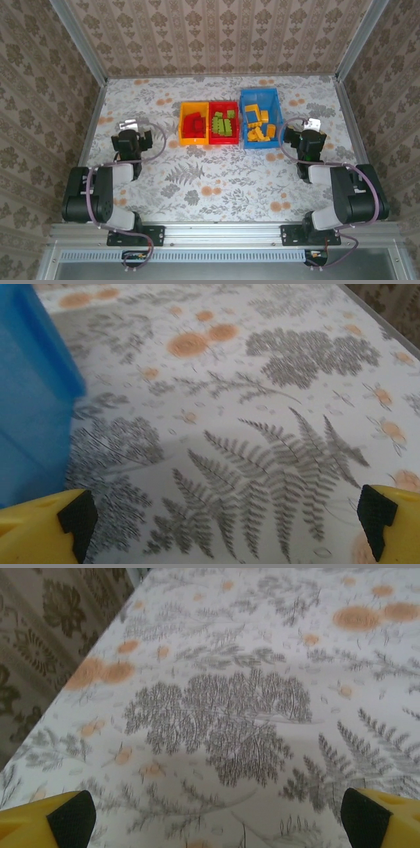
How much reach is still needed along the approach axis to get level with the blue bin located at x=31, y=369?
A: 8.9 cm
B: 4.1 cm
A
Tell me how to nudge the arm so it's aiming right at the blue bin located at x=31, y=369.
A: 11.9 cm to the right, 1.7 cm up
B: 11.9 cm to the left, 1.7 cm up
B
